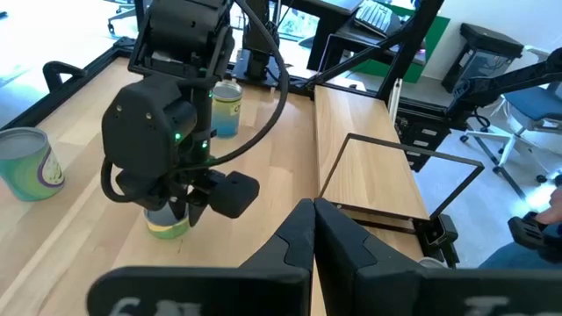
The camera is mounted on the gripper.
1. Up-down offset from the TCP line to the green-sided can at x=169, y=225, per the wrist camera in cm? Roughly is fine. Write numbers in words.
sixteen centimetres down
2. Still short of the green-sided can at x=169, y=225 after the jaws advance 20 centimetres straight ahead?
yes
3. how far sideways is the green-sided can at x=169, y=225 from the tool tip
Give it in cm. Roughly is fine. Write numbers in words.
seventeen centimetres to the left
